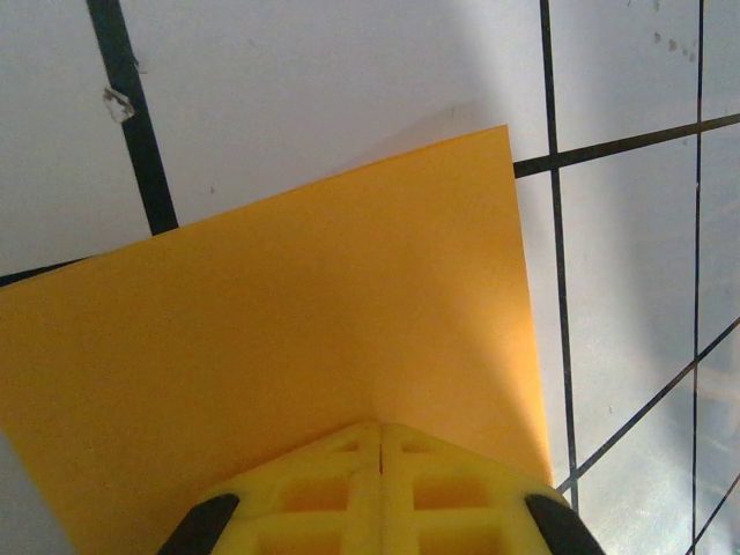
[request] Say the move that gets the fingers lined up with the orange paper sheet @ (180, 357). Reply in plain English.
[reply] The offset is 3.0 cm to the left and 3.0 cm up.
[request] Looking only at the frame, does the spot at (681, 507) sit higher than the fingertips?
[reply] No.
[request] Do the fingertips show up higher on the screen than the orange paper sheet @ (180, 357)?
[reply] No.
